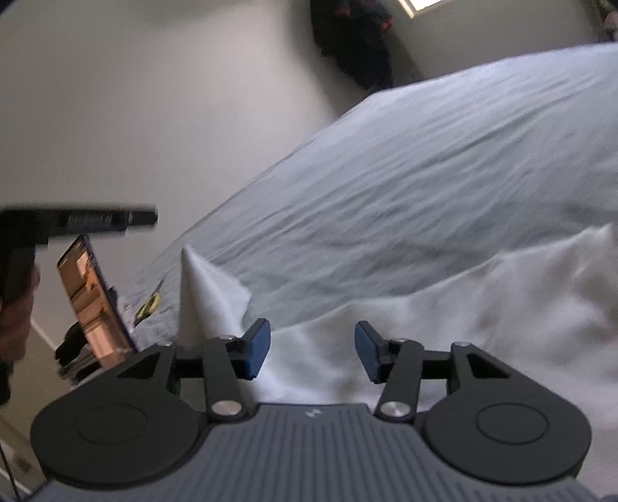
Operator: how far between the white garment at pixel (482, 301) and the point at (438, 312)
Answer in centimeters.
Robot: 2.8
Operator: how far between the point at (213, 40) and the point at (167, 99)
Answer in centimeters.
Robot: 53.2
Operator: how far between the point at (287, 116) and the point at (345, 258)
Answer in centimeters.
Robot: 178.7
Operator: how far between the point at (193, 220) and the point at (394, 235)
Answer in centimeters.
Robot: 145.7
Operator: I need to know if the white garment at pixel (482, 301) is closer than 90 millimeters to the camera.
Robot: No.
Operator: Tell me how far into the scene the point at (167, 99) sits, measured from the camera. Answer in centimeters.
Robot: 130.1
